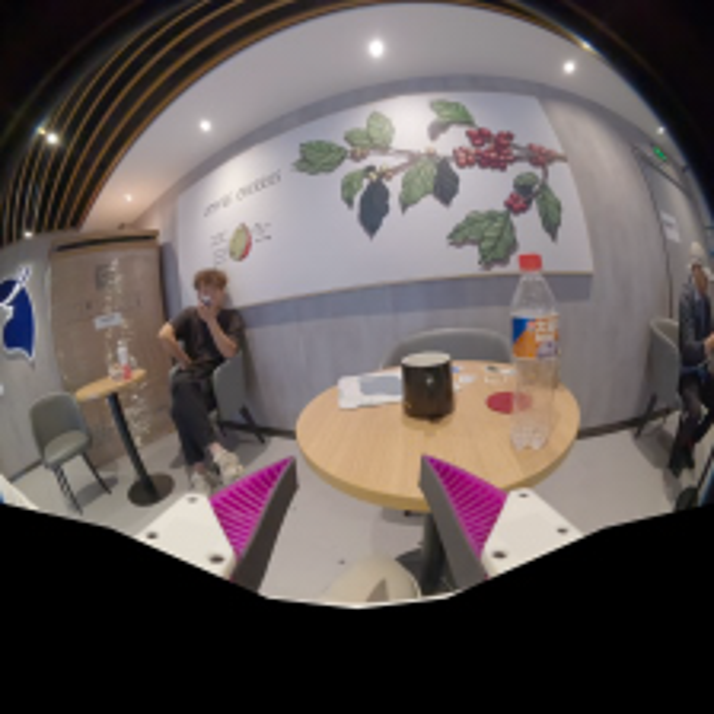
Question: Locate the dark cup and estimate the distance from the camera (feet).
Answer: (425,387), 1.4 ft

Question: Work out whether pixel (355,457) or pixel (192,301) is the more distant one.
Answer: pixel (192,301)

